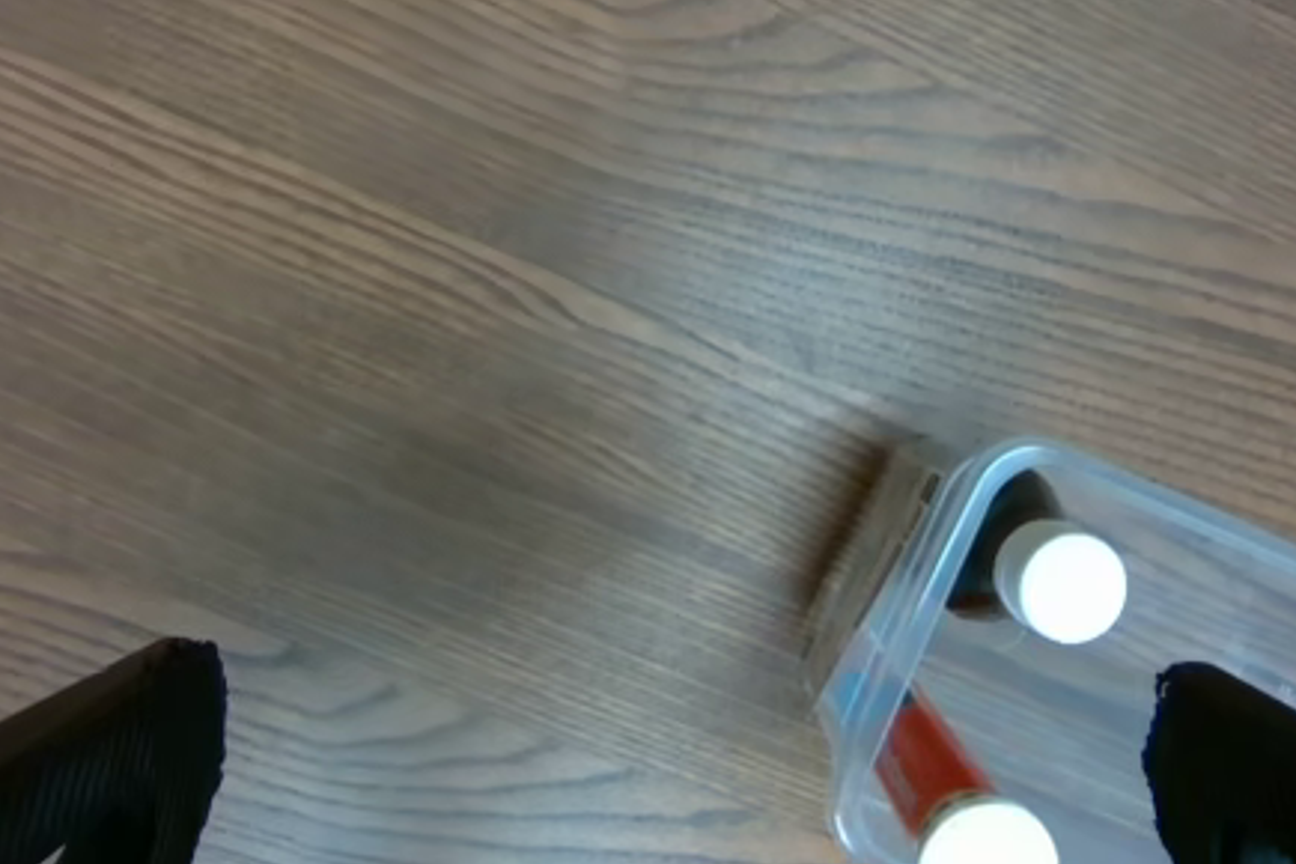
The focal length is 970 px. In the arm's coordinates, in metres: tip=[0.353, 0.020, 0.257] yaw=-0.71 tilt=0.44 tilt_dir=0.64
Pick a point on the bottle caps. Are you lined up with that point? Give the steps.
Bottle caps: pixel (1065, 588)
Where the gripper would land: (602, 428)
Gap right in the picture ≈ 0.120 m
Gap up in the picture ≈ -0.032 m
Picture right, in the arm's axes = (cos(yaw), sin(yaw)) = (cos(-0.71), sin(-0.71)) = (0.758, -0.652)
Picture up, in the arm's axes = (-sin(yaw), cos(yaw)) = (0.652, 0.758)
Move = gap right · picture right + gap up · picture up = 0.120 · (0.758, -0.652) + (-0.032) · (0.652, 0.758) = (0.070, -0.102) m
Target = tip + move = (0.353, 0.020) + (0.070, -0.102) = (0.423, -0.082) m
Distance to move = √(0.070² + (-0.102)²) = 0.124 m
Lined up (within 0.02 m)? 0.124 ≥ 0.02, so no
